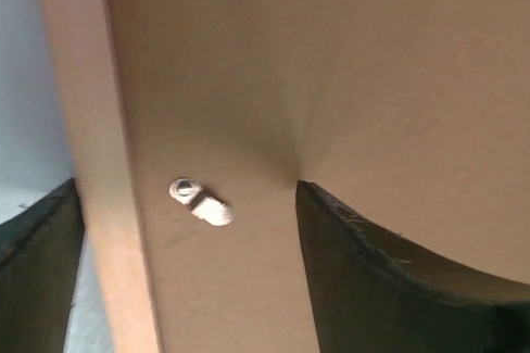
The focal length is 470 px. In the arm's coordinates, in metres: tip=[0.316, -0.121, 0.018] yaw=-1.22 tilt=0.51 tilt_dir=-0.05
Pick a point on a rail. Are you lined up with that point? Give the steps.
Rail: at (77, 71)
Spot straight below the gripper: (197, 190)
Gap right in the image ≈ -0.033 m
Gap up in the image ≈ 0.041 m
Image right, in the arm's axes = (cos(yaw), sin(yaw)) = (cos(-1.22), sin(-1.22)) = (0.344, -0.939)
Image up, in the arm's axes = (-sin(yaw), cos(yaw)) = (0.939, 0.344)
Move = gap right × image right + gap up × image up = -0.033 × (0.344, -0.939) + 0.041 × (0.939, 0.344) = (0.027, 0.045) m
New position = tip + move = (0.316, -0.121) + (0.027, 0.045) = (0.343, -0.076) m
Distance to move = √(0.027² + 0.045²) = 0.052 m
Lined up (within 0.02 m)? 0.052 ≥ 0.02, so no
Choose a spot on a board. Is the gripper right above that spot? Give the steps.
Board: at (392, 38)
Spot straight below the gripper: (197, 190)
Gap right in the image ≈ 0.060 m
Gap up in the image ≈ 0.047 m
Image right, in the arm's axes = (cos(yaw), sin(yaw)) = (cos(-1.22), sin(-1.22)) = (0.344, -0.939)
Image up, in the arm's axes = (-sin(yaw), cos(yaw)) = (0.939, 0.344)
Move = gap right × image right + gap up × image up = 0.060 × (0.344, -0.939) + 0.047 × (0.939, 0.344) = (0.065, -0.040) m
New position = tip + move = (0.316, -0.121) + (0.065, -0.040) = (0.381, -0.161) m
Distance to move = √(0.065² + (-0.040)²) = 0.076 m
Lined up (within 0.02 m)? 0.076 ≥ 0.02, so no
